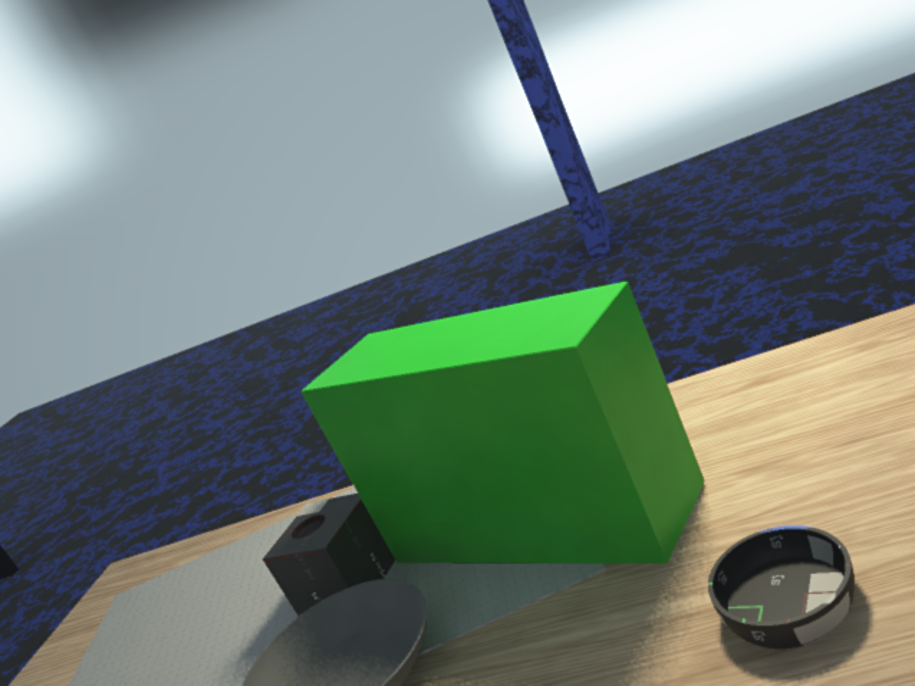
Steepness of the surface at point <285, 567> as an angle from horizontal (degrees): 90°
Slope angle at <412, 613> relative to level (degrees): 49°
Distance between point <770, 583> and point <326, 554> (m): 0.306 meters
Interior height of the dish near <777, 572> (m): 0.018 meters
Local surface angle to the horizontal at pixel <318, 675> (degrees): 0°
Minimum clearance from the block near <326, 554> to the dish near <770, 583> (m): 0.271 meters
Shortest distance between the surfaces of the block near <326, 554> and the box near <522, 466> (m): 0.005 meters
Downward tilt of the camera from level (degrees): 18°
